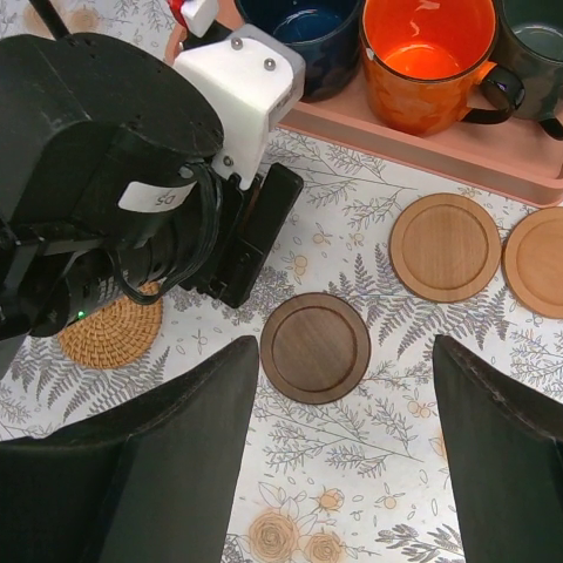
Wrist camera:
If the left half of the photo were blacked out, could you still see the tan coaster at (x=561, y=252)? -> yes
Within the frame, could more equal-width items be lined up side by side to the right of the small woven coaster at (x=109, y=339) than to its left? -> yes
